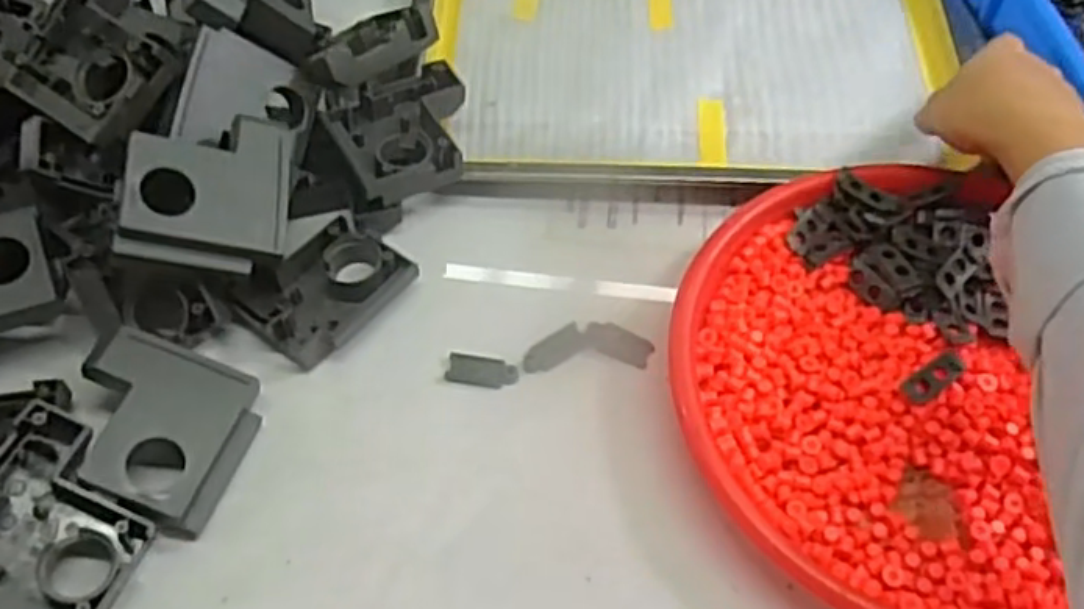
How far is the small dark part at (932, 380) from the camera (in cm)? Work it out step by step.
Edges: (905, 398), (962, 358)
Actual size ≈ 3.3 cm
Apparent size = √((962 − 905)² + (398 − 358)²) = 70 px
Focal length ≈ 910 px
Depth = focal length × actual size / apparent size = 910 × 3.3 / 70 = 42.9 cm
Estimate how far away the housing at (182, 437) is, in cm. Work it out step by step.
Edges: (82, 364), (245, 455)
Actual size ≈ 8.5 cm
Apparent size = √((245 − 82)² + (455 − 364)²) = 187 px
Depth = focal length × actual size / apparent size = 910 × 8.5 / 187 = 41.4 cm
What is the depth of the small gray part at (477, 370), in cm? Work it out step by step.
Edges: (448, 365), (519, 377)
Actual size ≈ 3.6 cm
Apparent size = √((519 − 448)² + (377 − 365)²) = 72 px
Depth = focal length × actual size / apparent size = 910 × 3.6 / 72 = 45.5 cm
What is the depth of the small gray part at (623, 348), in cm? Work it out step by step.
Edges: (585, 328), (649, 357)
Actual size ≈ 3.6 cm
Apparent size = √((649 − 585)² + (357 − 328)²) = 70 px
Depth = focal length × actual size / apparent size = 910 × 3.6 / 70 = 46.8 cm
